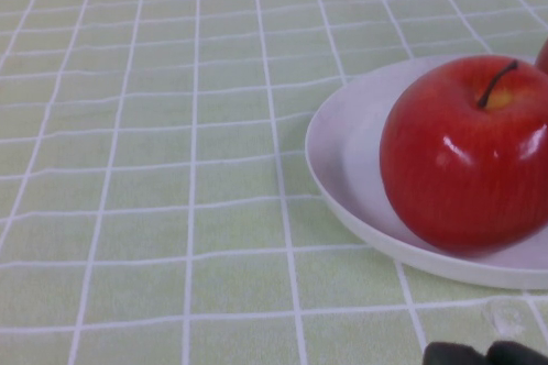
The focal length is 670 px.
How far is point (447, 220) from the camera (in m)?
0.276
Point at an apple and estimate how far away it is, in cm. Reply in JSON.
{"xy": [479, 137], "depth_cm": 25.2}
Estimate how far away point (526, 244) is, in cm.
30.3
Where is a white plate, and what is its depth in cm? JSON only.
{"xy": [344, 132], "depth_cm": 37.7}
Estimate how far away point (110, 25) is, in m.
0.526
